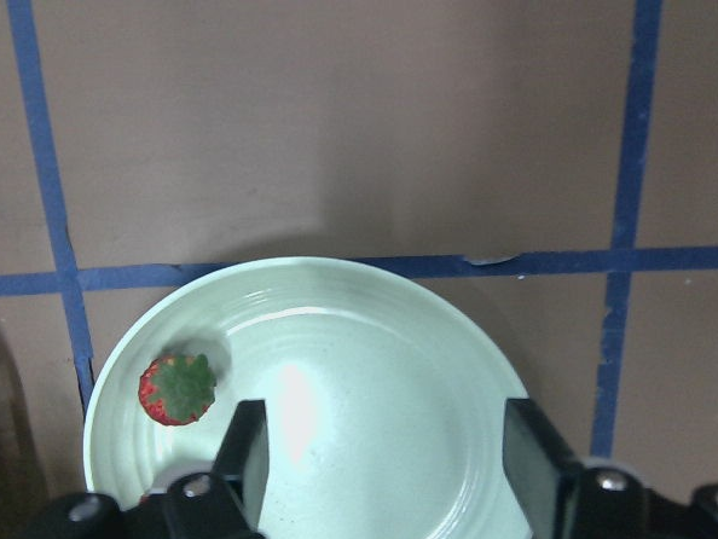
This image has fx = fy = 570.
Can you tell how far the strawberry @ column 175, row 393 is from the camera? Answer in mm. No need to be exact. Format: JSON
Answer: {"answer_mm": 224}
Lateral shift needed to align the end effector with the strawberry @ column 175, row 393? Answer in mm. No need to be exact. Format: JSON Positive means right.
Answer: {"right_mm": -80}
